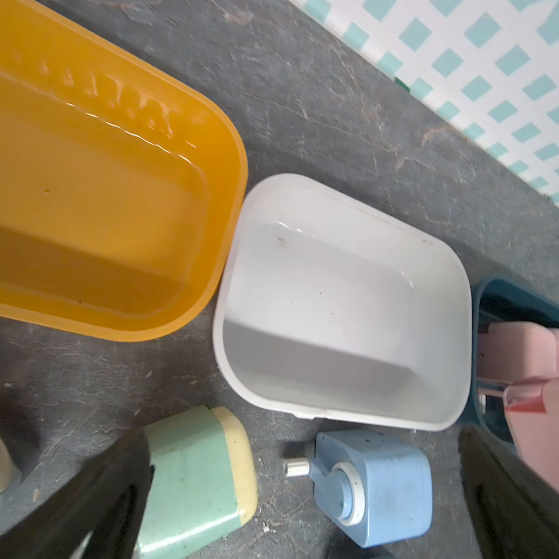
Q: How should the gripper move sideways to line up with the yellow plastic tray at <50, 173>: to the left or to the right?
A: Left.
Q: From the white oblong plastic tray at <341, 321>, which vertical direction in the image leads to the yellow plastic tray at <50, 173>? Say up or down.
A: Up.
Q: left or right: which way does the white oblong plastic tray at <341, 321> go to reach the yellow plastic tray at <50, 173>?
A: Left.
